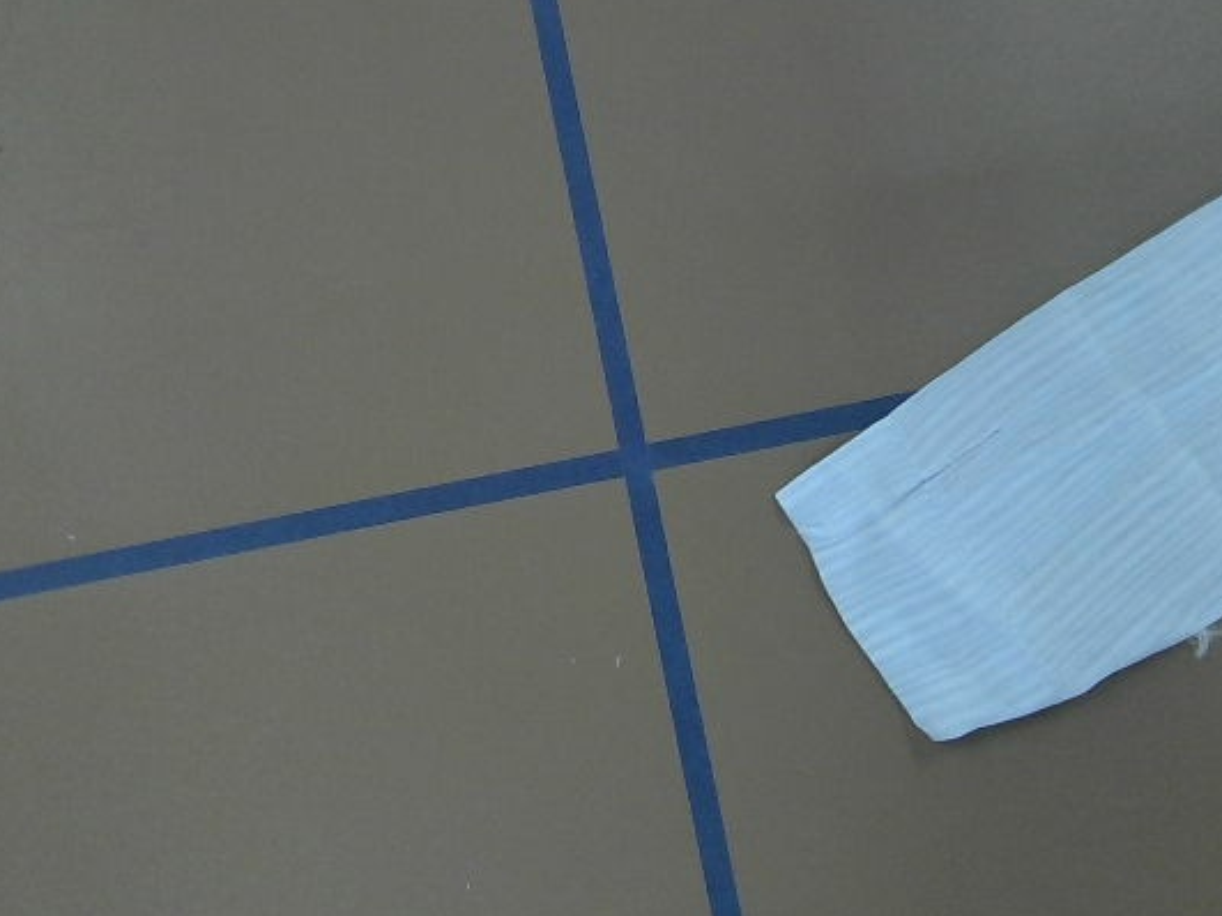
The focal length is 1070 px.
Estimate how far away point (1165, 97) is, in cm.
38.8
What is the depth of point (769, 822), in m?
0.361
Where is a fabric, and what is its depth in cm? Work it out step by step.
Position in the image: (1094, 486)
Edge pixels: (1035, 314), (1218, 617)
Apparent size = sqrt((1218 - 1035)^2 + (617 - 314)^2) = 354 px
True size: about 12.0 cm
Distance from the camera = focal length * true size / apparent size = 1070 * 12.0 / 354 = 36.3 cm
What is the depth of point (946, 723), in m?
0.361
